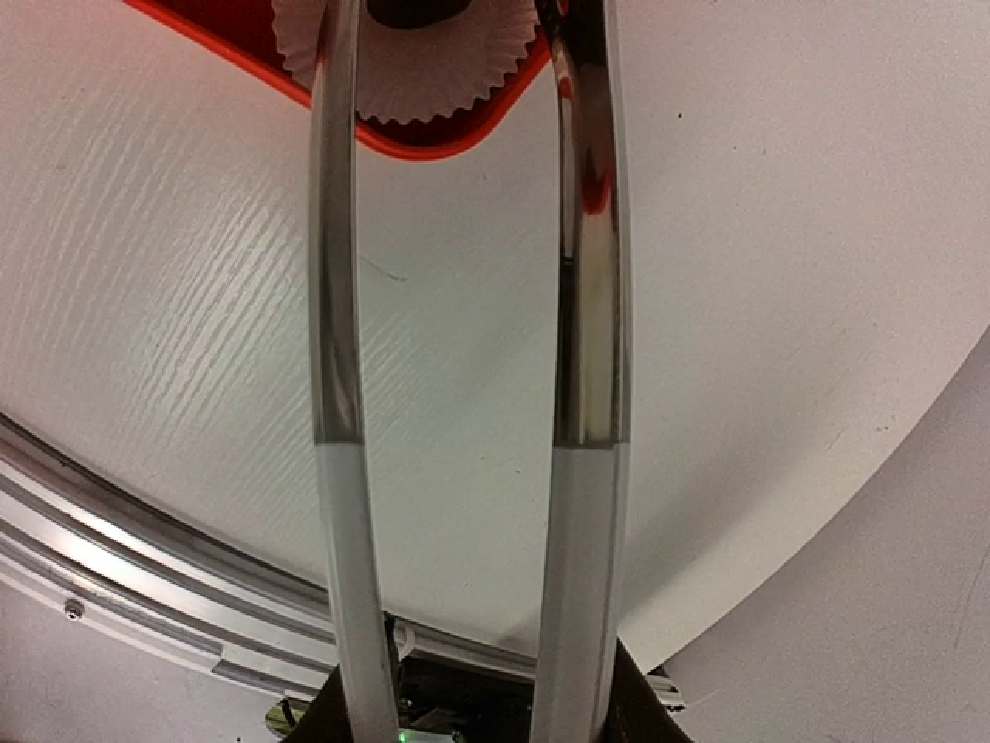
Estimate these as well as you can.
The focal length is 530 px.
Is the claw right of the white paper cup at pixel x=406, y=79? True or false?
True.
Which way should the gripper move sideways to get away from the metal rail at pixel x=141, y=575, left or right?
Right.
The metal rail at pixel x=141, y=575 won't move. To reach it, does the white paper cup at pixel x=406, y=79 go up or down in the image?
Down.
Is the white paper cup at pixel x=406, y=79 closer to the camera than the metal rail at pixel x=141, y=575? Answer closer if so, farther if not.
Closer.
